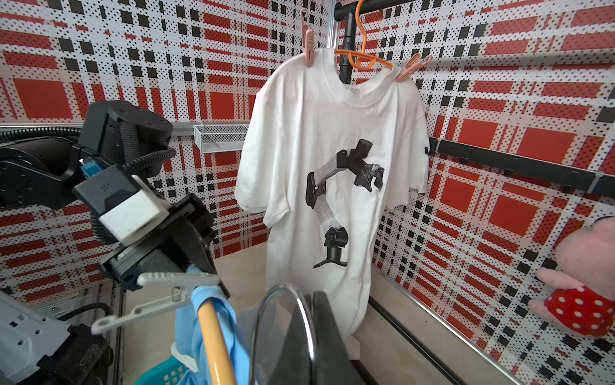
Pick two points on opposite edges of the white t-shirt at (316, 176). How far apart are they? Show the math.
Actual size ≈ 35.2 cm
Opposite edges: (244, 142), (383, 209)
Size in the image = sqrt((383 - 244)^2 + (209 - 142)^2) = 154 px
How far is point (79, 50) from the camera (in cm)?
45.5
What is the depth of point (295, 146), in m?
0.417
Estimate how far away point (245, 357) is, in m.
0.164
